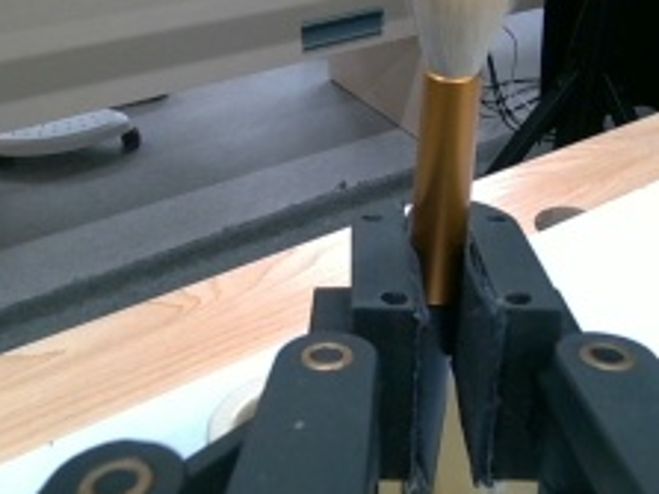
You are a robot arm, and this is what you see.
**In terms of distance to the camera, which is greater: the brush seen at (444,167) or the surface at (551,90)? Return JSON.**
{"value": "surface at (551,90)"}

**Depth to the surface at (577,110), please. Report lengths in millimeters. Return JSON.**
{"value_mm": 1459}

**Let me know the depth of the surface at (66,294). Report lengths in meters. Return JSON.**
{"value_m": 1.338}

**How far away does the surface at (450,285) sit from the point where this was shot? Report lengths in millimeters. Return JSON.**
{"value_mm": 96}

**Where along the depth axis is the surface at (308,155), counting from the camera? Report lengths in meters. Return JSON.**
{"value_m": 1.746}

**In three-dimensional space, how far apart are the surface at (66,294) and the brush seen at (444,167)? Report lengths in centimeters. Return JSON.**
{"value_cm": 136.9}

